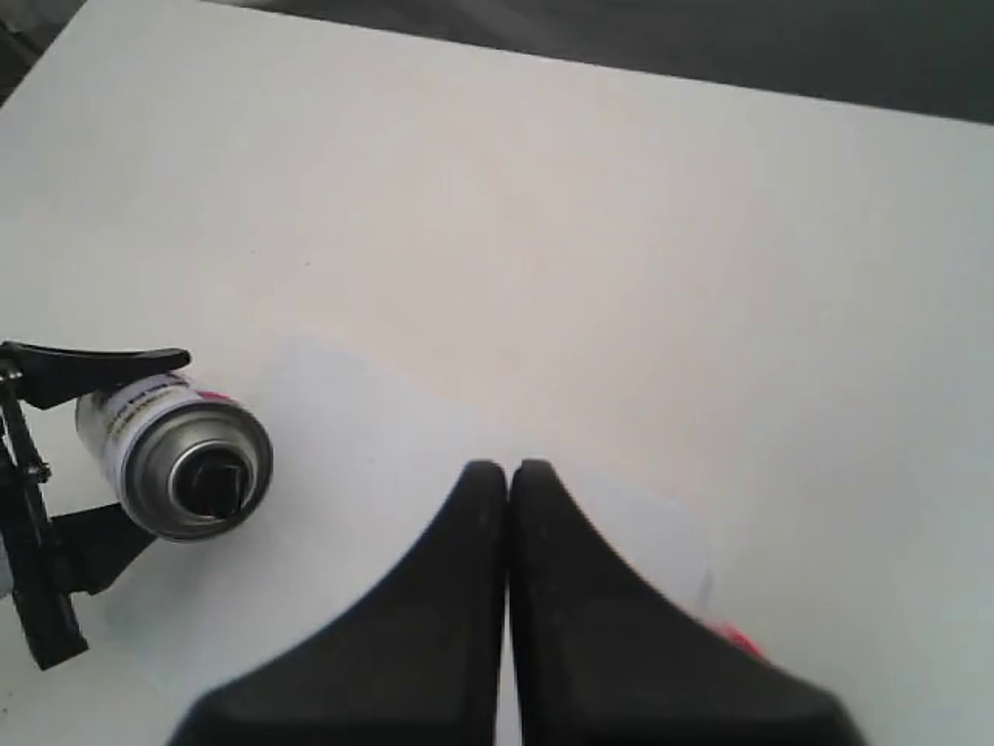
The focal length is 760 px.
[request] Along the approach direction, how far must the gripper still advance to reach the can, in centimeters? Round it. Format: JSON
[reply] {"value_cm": 18}
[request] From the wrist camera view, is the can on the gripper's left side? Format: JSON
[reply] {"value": true}
